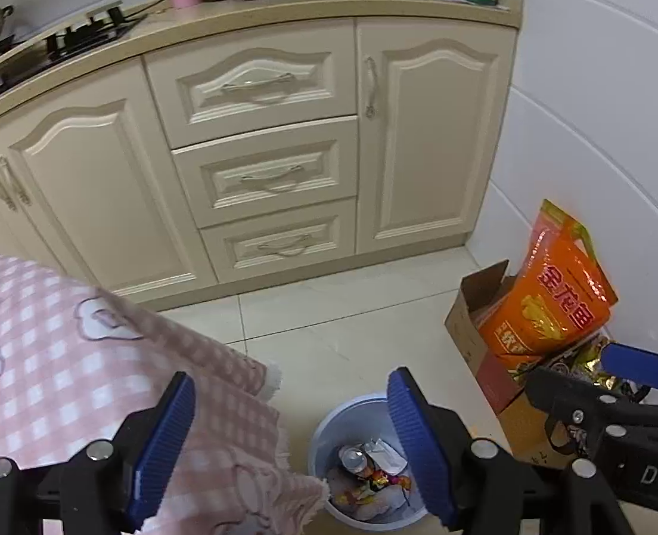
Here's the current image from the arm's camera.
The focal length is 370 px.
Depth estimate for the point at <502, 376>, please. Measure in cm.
73.4 centimetres

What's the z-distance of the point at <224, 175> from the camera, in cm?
76.3 centimetres

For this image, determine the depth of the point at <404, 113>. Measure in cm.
76.8 centimetres

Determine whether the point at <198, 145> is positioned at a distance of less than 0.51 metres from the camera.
nope

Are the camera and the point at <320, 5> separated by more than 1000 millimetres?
nope

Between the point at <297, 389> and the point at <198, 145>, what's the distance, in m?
0.625 metres

